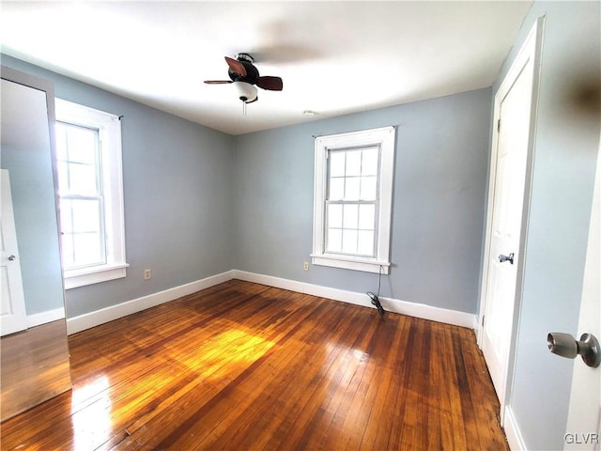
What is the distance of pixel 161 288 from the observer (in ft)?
9.90

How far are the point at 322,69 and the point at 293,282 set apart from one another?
2.67 metres

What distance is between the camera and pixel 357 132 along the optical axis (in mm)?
2906

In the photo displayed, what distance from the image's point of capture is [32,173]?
1.56 m

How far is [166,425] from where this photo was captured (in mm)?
1330

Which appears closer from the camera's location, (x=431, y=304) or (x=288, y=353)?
(x=288, y=353)

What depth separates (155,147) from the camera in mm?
2867

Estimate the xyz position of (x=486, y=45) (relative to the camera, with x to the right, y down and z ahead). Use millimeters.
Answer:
(1335, -1288, 1665)

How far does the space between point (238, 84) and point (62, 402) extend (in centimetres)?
249

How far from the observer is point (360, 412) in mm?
1440

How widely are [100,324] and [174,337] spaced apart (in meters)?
0.90

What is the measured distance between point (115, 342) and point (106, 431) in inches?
41.1

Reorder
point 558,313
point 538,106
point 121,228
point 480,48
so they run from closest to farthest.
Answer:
point 558,313 < point 538,106 < point 480,48 < point 121,228

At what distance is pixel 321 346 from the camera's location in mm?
2127

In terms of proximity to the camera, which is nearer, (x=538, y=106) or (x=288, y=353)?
(x=538, y=106)

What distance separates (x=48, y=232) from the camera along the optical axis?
5.29ft

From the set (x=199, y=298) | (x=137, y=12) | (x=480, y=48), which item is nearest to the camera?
(x=137, y=12)

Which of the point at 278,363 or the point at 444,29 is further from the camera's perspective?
the point at 278,363

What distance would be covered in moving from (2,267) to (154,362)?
47.0 inches

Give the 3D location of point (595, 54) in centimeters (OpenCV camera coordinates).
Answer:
(97, -56, 77)

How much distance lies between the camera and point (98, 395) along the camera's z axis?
60.4 inches

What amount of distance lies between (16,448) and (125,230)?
74.4 inches

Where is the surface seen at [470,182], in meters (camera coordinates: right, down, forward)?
(1.73, -0.44, 2.37)
